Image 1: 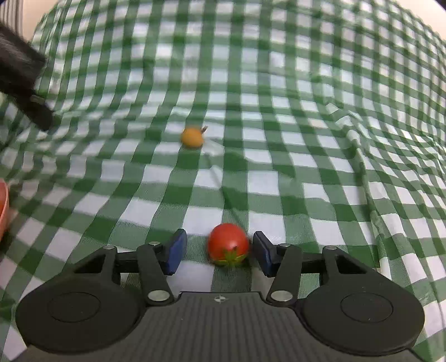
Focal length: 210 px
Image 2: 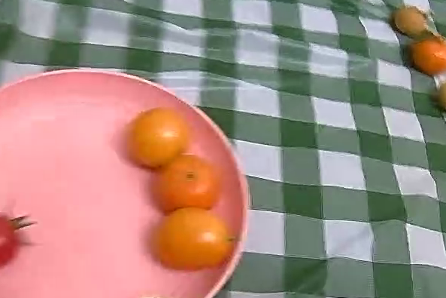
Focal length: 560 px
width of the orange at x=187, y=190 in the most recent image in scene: 4cm
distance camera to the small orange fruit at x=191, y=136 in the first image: 26cm
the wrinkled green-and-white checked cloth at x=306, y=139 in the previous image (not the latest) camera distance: 30cm
